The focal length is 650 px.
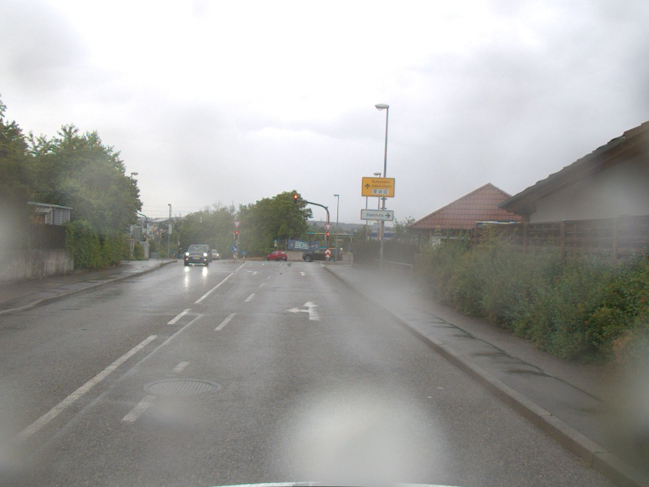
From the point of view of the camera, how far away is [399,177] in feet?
104

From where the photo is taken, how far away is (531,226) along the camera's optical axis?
13.8m

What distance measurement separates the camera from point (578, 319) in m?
8.47

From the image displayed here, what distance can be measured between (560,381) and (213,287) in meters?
16.6

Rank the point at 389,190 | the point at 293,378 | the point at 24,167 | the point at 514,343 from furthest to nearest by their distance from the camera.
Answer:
the point at 24,167 → the point at 389,190 → the point at 514,343 → the point at 293,378

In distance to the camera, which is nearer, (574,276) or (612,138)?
(574,276)

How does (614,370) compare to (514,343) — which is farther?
(514,343)

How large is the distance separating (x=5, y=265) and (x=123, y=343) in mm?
10614

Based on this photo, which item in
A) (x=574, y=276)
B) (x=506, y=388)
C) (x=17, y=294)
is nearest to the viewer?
(x=506, y=388)

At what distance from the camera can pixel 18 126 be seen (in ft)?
188

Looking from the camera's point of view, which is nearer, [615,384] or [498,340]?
[615,384]

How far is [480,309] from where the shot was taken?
1358 centimetres

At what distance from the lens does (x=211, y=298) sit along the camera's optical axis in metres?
17.8

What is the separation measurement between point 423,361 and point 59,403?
4.59 meters

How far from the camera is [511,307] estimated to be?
11585 mm

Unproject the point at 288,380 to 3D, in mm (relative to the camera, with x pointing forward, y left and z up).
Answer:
(7336, 409, -1466)

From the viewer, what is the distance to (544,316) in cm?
942

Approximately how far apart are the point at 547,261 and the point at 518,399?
5.24m

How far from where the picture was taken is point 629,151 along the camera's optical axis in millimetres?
13866

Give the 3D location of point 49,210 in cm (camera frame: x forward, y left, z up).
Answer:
(2288, 970, 111)

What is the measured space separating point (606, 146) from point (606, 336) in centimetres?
681

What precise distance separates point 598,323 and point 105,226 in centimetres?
2597

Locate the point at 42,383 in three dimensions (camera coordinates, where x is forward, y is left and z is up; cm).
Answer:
(683, 296, -140)
